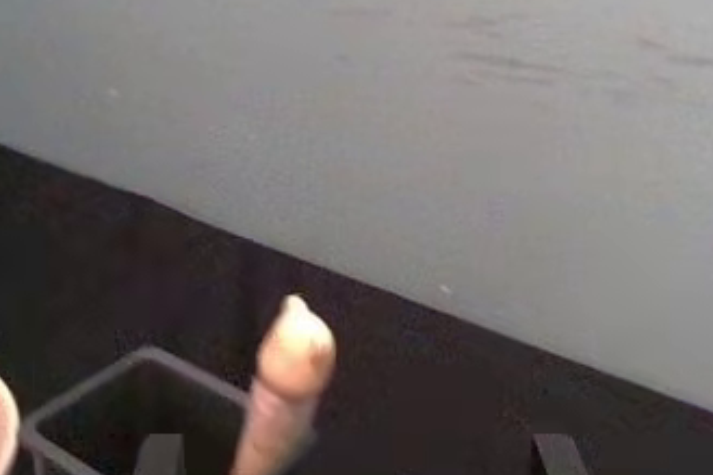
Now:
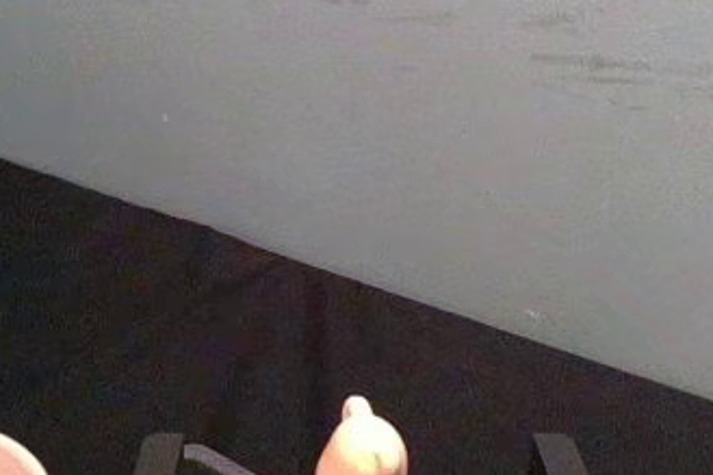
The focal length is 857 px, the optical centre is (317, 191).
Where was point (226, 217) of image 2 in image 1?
[166, 190]
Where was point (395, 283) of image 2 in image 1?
[322, 255]
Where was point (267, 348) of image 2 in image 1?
[202, 306]
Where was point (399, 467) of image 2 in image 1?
[329, 350]
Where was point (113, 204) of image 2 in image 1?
[57, 172]
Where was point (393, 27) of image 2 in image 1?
[334, 20]
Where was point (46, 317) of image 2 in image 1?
out of view
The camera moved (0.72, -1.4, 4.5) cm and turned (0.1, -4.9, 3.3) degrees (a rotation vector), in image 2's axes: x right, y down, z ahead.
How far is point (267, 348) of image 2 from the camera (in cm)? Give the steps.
Match in image 1: (202, 306)
Lens distortion: small
Without the rotation = (202, 306) rotated by (-0.1, 4.9, -3.3) degrees = (283, 311)
Disparity in y = 311 - 348 = -37 px
Pixels from centre = 311 - 191 = 120 px
Depth = (focal length * move down - pixels from centre * move ahead) / disparity = (857 * (-1.4) - 120 * 4.5) / (-37) = (-1199.8 - 540) / (-37) = -1739.8 / (-37) = 47.0 cm
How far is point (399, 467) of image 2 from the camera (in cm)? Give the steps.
Match in image 1: (329, 350)
Lens distortion: small
Without the rotation = (329, 350) rotated by (-0.1, 4.9, -3.3) degrees = (412, 349)
Disparity in y = 349 - 467 = -118 px
Pixels from centre = 349 - 191 = 158 px
Depth = (focal length * move down - pixels from centre * move ahead) / disparity = (857 * (-1.4) - 158 * 4.5) / (-118) = (-1199.8 - 711) / (-118) = -1910.8 / (-118) = 16.2 cm
